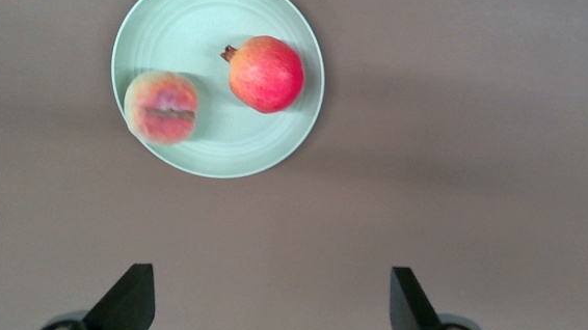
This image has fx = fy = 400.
As seen by the hand camera, should the hand move up or down to line up on the peach at [160, 98]? Up
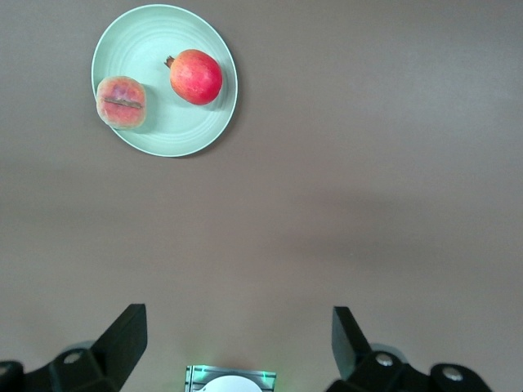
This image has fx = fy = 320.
As seen by the hand camera, should the hand move up or down to line up on the peach at [120, 95]? Up
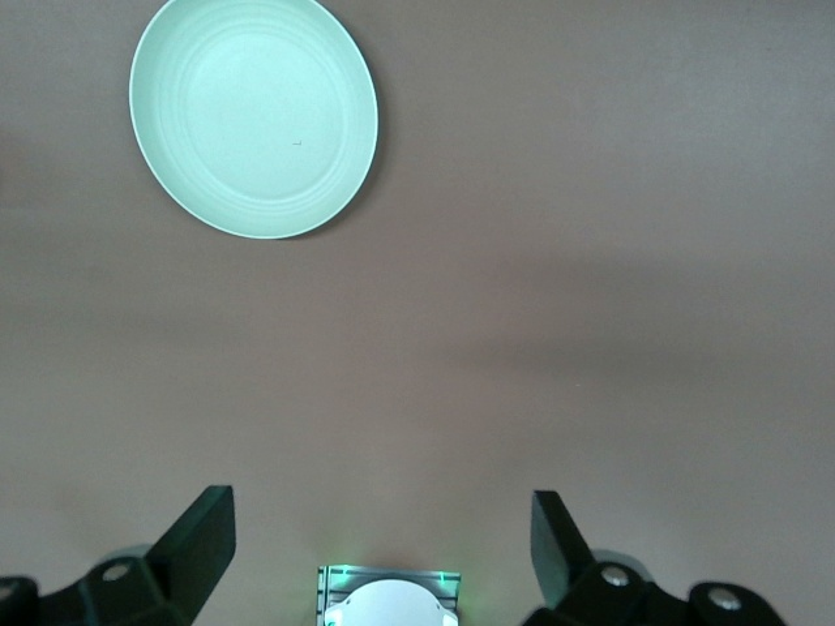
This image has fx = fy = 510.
As seen by the hand camera, should the hand move up or down to line up on the pale green round plate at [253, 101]? Up
